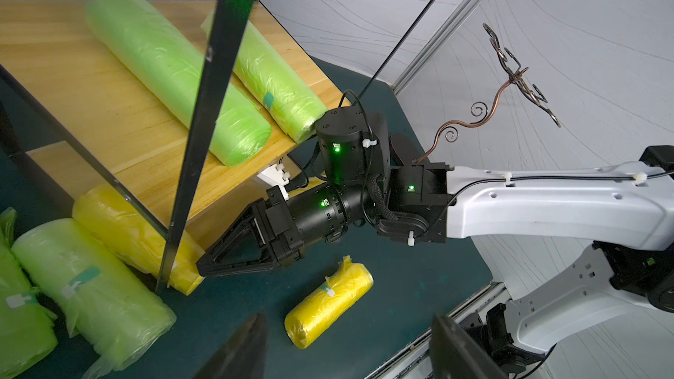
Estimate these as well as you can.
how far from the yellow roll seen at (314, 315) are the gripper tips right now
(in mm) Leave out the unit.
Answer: 254
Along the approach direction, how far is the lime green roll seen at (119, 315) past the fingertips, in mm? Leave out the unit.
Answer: 87
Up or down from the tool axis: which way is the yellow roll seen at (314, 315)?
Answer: down
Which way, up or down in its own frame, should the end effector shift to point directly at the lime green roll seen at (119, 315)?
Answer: down
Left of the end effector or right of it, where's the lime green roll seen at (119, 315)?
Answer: left
